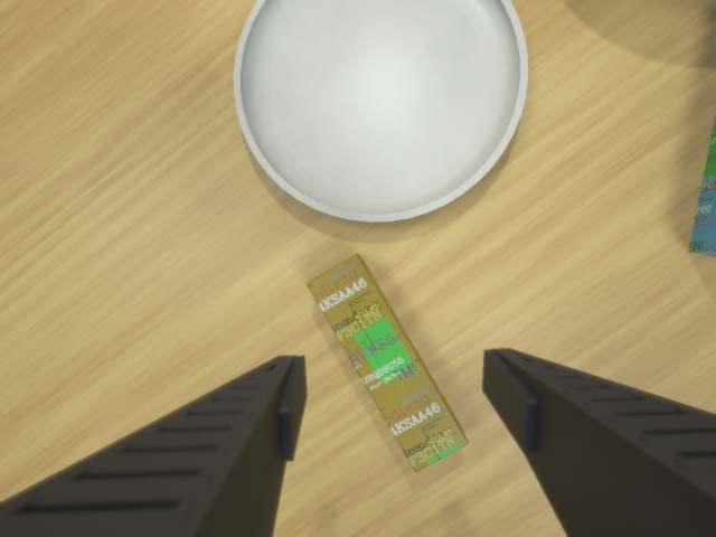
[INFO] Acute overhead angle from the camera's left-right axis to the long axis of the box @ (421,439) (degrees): 60
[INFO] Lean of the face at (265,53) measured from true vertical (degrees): 66
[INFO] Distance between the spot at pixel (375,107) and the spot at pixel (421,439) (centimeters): 18
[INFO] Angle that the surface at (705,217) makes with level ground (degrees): 90
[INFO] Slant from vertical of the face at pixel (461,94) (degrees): 90
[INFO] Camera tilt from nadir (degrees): 4
